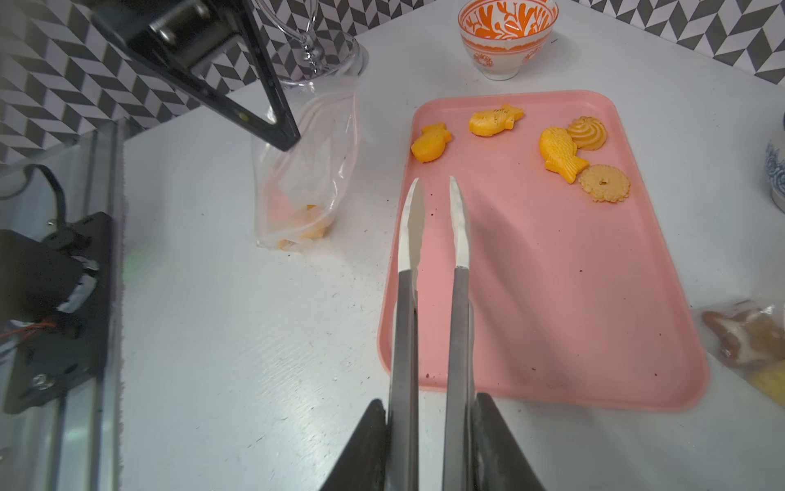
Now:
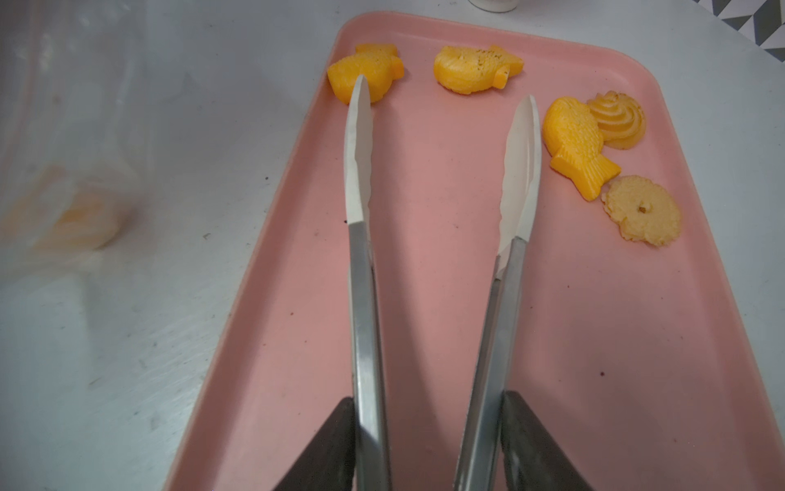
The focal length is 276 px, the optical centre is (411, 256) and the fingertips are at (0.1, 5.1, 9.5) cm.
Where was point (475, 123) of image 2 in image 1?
[497, 152]
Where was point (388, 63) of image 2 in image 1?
[441, 135]
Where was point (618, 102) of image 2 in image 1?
[585, 123]
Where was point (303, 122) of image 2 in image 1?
[403, 175]
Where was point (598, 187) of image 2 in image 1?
[574, 175]
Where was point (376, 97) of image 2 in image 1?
[437, 156]
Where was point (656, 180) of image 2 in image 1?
[614, 164]
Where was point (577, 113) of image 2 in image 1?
[557, 135]
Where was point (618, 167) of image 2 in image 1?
[587, 161]
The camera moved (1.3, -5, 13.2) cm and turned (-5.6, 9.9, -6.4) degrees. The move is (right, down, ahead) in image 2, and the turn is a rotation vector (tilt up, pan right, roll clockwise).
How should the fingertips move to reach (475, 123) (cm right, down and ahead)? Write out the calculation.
In image 1: (497, 152)
Lens distortion: small, but non-square pixels can throw off triangulation
Depth ≈ 18.5 cm
Right of the camera ≈ 4.2 cm
Down from the camera ≈ -8.4 cm
From the fingertips = (right, down, depth) − fingertips = (4.2, -8.4, 18.5) − (0.1, 5.1, 9.5) = (4.1, -13.5, 9.0) cm
Between the fingers? no
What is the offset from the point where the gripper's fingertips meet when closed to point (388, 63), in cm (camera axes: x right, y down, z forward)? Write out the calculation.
In image 1: (441, 135)
Lens distortion: small, but non-square pixels can throw off triangulation
Depth ≈ 17.9 cm
Right of the camera ≈ -1.6 cm
Down from the camera ≈ -11.8 cm
From the fingertips = (right, down, depth) − fingertips = (-1.6, -11.8, 17.9) − (0.1, 5.1, 9.5) = (-1.7, -16.9, 8.4) cm
Between the fingers? no
